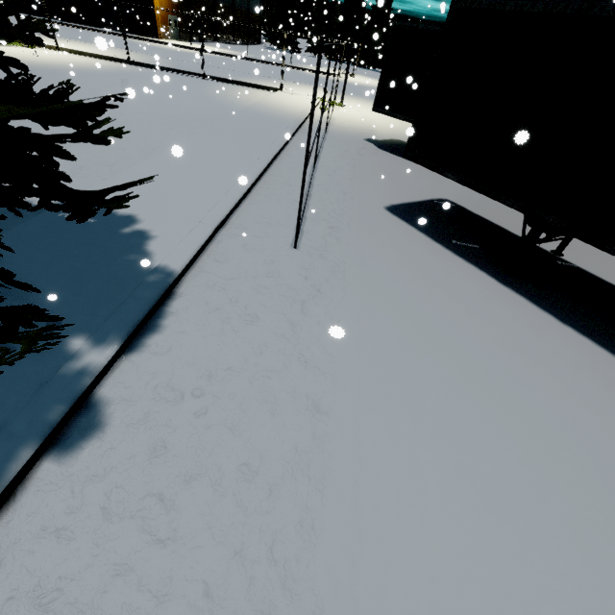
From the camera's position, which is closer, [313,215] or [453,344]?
[453,344]

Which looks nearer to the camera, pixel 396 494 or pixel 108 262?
pixel 396 494

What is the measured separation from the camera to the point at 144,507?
254 centimetres

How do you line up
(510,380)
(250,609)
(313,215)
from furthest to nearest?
(313,215)
(510,380)
(250,609)

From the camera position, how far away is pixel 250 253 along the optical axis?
220 inches

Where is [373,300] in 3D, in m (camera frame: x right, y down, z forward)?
(1.12, -0.12, 5.24)

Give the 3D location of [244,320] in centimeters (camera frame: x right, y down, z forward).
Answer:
(-88, 18, 430)

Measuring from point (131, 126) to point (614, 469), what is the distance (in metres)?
14.1

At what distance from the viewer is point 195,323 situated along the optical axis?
4125 millimetres

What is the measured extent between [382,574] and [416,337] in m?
2.97

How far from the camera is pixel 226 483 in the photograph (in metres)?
2.75

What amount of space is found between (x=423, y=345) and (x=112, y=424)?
4007 millimetres

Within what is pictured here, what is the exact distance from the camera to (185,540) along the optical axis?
241 cm

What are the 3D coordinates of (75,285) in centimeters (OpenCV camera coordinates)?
(-312, -29, 413)

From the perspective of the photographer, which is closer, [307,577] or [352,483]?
[307,577]

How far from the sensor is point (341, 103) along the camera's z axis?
63.2 ft

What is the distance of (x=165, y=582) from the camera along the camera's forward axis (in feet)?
7.28

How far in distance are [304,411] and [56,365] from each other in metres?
2.65

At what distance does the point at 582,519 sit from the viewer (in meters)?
3.06

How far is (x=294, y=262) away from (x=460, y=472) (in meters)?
3.89

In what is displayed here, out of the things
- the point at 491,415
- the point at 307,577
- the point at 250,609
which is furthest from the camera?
the point at 491,415

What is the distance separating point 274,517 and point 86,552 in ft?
4.62

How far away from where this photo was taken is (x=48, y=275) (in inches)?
166
